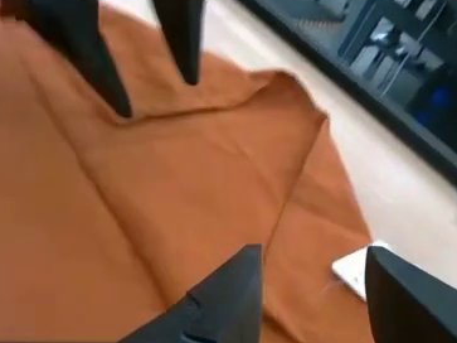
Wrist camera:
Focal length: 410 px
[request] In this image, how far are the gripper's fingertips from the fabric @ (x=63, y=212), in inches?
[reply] Roughly 6.1in
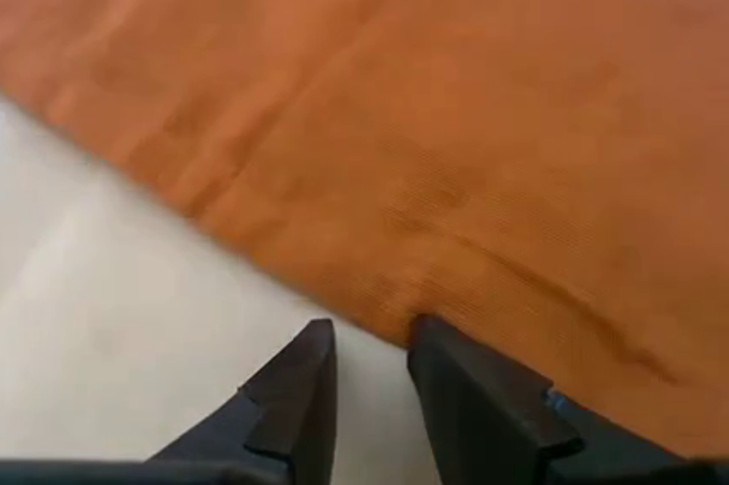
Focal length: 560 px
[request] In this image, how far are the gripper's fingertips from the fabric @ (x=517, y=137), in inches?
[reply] Roughly 2.1in
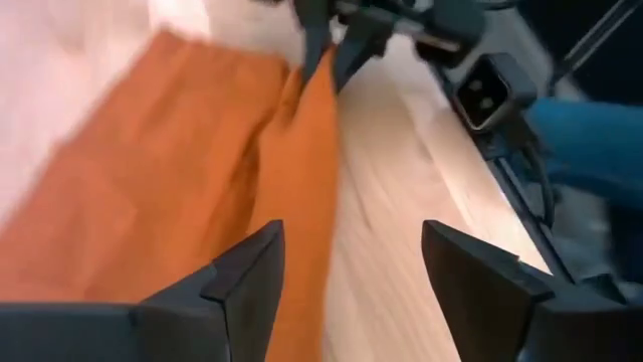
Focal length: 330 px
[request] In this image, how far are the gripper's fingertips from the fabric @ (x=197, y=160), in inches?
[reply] Roughly 5.5in
